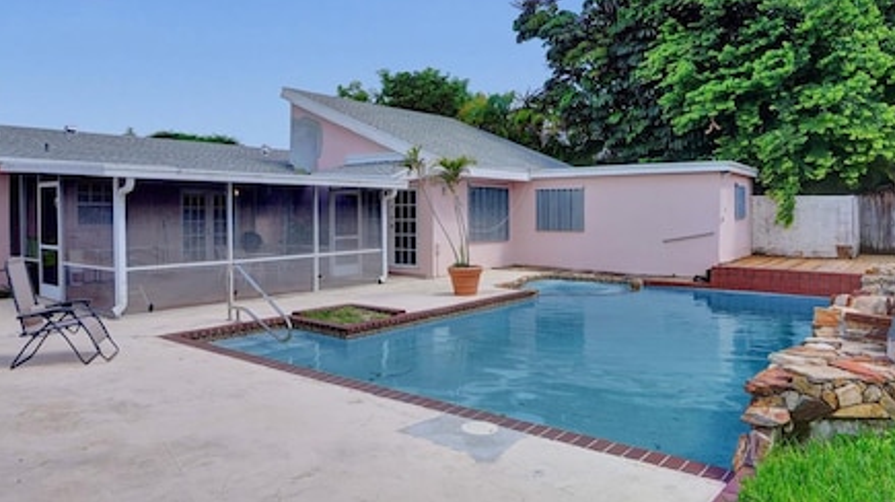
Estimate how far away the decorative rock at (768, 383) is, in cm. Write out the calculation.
Edge pixels: (745, 389), (790, 376)
Actual size ~ 35.0 cm
Size in the image = sqrt((790 - 745)**2 + (389 - 376)**2) = 47 px
Focal length ~ 650 px
Depth = focal length * actual size / size in the image = 650 * 35.0 / 47 = 484.0 cm
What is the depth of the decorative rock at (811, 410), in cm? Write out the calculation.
Edge pixels: (789, 410), (833, 410)
Actual size ~ 31.5 cm
Size in the image = 833 - 789 = 44 px
Depth = focal length * actual size / size in the image = 650 * 31.5 / 44 = 465.3 cm
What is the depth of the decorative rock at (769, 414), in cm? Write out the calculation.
Edge pixels: (742, 416), (791, 420)
Actual size ~ 34.4 cm
Size in the image = sqrt((791 - 742)**2 + (420 - 416)**2) = 49 px
Depth = focal length * actual size / size in the image = 650 * 34.4 / 49 = 456.3 cm
